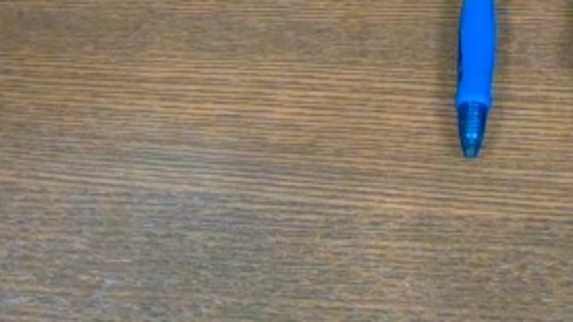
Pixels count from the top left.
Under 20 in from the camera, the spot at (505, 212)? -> yes
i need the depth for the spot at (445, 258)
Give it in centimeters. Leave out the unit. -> 19.3
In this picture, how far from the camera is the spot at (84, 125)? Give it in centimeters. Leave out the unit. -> 23.6
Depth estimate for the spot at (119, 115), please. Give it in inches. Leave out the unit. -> 9.3
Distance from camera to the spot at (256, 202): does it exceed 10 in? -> no
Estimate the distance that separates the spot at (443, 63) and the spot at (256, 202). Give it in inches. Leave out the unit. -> 3.0
